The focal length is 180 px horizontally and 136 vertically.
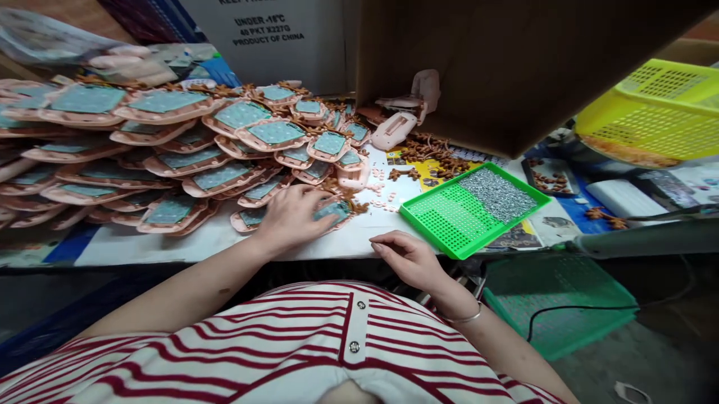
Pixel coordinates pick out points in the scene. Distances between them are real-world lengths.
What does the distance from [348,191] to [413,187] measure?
14.7 centimetres

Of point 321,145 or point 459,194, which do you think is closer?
point 321,145

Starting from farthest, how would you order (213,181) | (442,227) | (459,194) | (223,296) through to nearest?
(459,194)
(442,227)
(213,181)
(223,296)

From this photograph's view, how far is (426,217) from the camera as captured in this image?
1.095 feet

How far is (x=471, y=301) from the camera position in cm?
23.1

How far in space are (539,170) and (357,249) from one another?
0.471 metres

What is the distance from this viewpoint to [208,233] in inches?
12.52

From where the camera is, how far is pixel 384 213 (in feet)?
1.140

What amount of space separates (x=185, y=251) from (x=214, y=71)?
0.732 meters

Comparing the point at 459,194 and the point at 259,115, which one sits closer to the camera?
the point at 259,115

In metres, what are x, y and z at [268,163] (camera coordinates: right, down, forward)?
(-0.162, -0.086, 0.305)

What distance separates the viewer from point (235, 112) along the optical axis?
0.274 m

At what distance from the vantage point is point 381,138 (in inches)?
16.66

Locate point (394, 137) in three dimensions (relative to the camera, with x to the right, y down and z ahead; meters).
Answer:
(0.070, -0.198, 0.418)

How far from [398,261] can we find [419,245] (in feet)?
0.129

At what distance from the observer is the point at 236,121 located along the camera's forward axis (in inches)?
10.50

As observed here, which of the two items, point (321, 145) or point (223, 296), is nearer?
point (223, 296)

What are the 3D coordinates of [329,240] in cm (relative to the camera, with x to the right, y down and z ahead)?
(-5.9, 8.8, 31.1)

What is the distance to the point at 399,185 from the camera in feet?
1.258

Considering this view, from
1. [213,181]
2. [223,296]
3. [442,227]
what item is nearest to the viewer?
[223,296]

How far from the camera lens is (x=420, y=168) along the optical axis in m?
0.415

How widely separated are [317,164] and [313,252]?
8.33 inches

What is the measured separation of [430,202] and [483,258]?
238mm
